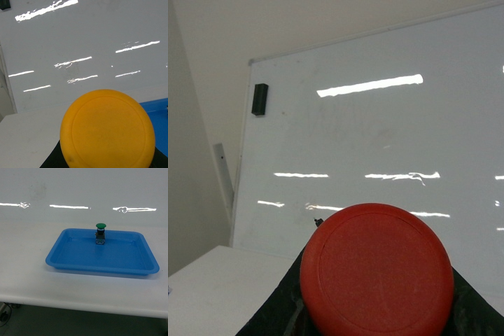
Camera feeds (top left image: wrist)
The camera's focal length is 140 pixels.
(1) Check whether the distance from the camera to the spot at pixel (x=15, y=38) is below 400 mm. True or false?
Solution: False.
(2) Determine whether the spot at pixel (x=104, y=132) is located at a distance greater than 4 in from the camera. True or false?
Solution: False.
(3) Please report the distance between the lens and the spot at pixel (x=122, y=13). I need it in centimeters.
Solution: Around 64.5 cm.
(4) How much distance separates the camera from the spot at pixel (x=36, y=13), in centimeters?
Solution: Around 69.8 cm.
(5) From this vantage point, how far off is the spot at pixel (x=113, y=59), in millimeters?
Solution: Around 665 mm.
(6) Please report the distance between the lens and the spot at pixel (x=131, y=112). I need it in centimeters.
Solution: Around 6.7 cm.
